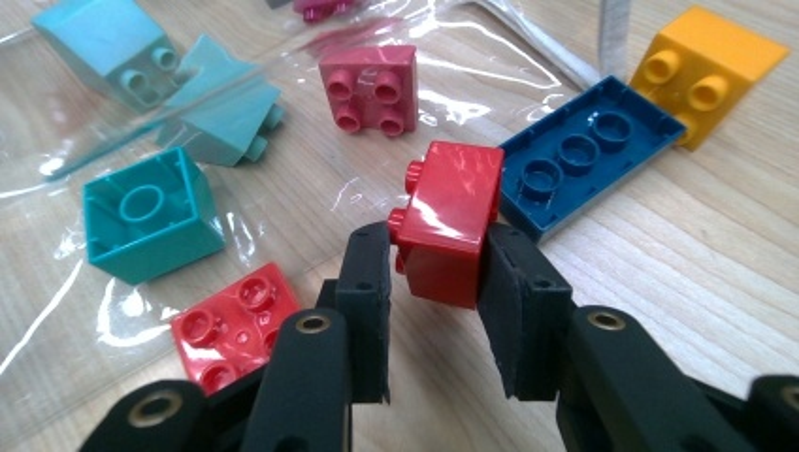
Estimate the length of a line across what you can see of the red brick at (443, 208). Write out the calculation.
True size ≈ 3.6 cm
Endpoints: (424, 297), (458, 144)
Apparent size = √((458 - 424)² + (297 - 144)²) = 157 px
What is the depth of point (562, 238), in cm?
13.1
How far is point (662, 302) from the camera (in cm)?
11.9
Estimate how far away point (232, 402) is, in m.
0.060
